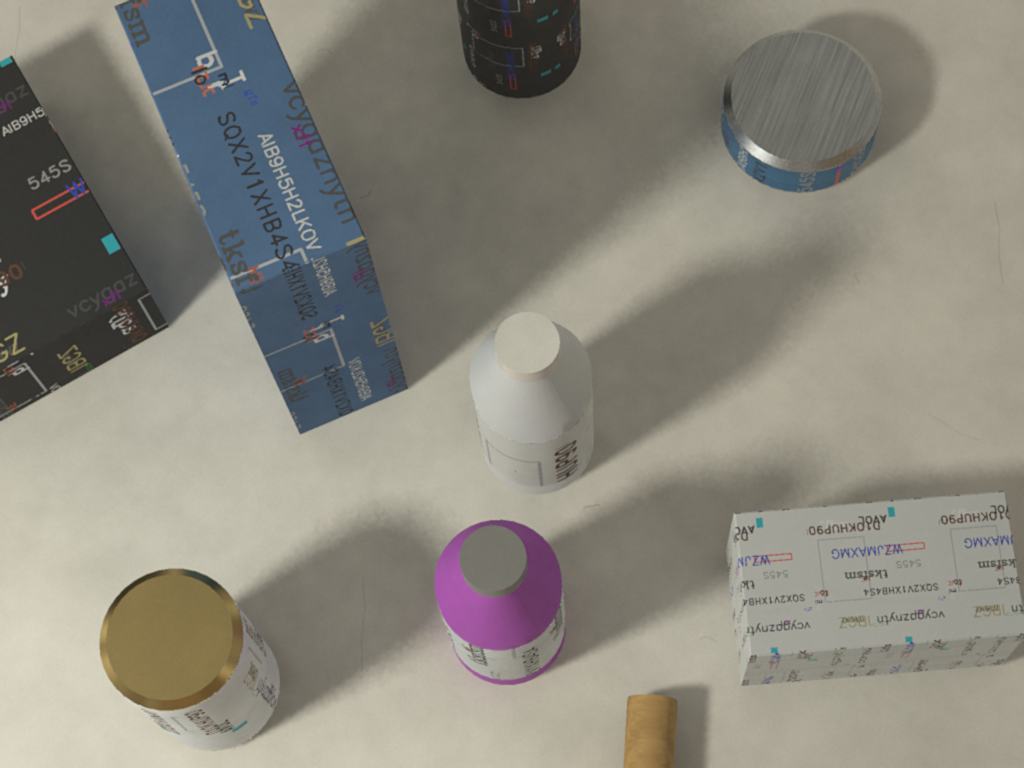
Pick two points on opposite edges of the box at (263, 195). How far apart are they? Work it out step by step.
Physical size ≈ 6.2 cm
Endpoints: (204, 221), (333, 167)
Apparent size = sqrt((333 - 204)^2 + (221 - 167)^2) = 140 px
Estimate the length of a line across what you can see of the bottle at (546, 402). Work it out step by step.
Physical size ≈ 5.7 cm
Endpoints: (474, 404), (592, 401)
Apparent size = sqrt((592 - 474)^2 + (404 - 401)^2) = 118 px
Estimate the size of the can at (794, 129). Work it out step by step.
Physical size ≈ 8.8 cm
Endpoints: (780, 189), (819, 32)
Apparent size = sqrt((819 - 780)^2 + (189 - 32)^2) = 162 px
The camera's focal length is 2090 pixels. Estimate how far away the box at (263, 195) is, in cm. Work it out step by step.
Distance from the camera = focal length * physical size / apparent size = 2090 * 6.2 / 140 = 92.6 cm
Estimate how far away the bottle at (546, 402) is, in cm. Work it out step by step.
Distance from the camera = focal length * physical size / apparent size = 2090 * 5.7 / 118 = 101.0 cm
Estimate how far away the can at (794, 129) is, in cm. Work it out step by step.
Distance from the camera = focal length * physical size / apparent size = 2090 * 8.8 / 162 = 113.5 cm
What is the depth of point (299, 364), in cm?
101.8
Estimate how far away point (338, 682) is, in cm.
106.4
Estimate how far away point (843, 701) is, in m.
1.049
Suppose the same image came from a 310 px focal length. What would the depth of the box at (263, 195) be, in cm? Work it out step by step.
Distance from the camera = focal length * physical size / apparent size = 310 * 6.2 / 140 = 13.7 cm
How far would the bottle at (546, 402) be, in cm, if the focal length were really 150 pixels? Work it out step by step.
Distance from the camera = focal length * physical size / apparent size = 150 * 5.7 / 118 = 7.2 cm
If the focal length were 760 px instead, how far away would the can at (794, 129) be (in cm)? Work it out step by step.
Distance from the camera = focal length * physical size / apparent size = 760 * 8.8 / 162 = 41.3 cm
